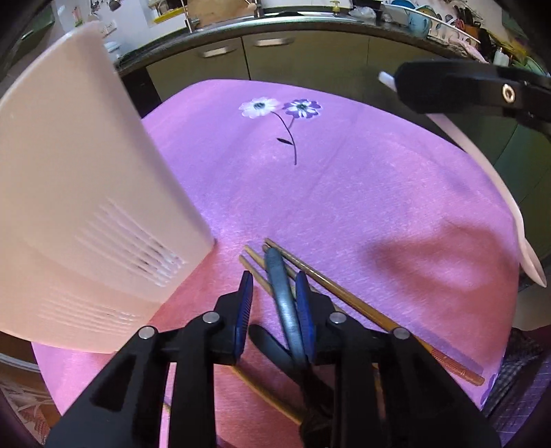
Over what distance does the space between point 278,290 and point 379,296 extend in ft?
0.223

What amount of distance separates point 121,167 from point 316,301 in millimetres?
99

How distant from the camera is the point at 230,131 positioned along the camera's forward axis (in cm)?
22.6

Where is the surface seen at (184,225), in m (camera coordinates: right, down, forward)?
(-0.050, 0.000, 0.111)

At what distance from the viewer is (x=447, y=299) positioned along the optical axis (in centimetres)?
11.0

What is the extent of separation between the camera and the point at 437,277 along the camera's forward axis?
0.120 metres

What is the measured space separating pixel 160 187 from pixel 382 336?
0.112 meters

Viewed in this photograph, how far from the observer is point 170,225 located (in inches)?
4.02

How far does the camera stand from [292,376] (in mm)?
104

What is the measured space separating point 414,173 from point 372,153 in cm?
4.8

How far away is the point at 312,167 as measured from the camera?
0.183 meters

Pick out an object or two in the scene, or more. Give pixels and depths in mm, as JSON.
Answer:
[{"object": "dark utensil handle", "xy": [284, 299], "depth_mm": 124}, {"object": "worktop", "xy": [344, 193], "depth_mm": 165}]

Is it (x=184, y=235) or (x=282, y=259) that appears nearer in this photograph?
(x=184, y=235)

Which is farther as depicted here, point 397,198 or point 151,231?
point 397,198

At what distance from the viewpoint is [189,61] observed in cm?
54.0

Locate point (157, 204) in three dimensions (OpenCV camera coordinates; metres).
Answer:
(-0.054, -0.010, 0.088)

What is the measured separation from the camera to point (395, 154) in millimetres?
182

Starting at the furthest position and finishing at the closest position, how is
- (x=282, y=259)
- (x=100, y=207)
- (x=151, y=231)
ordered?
(x=282, y=259) → (x=151, y=231) → (x=100, y=207)
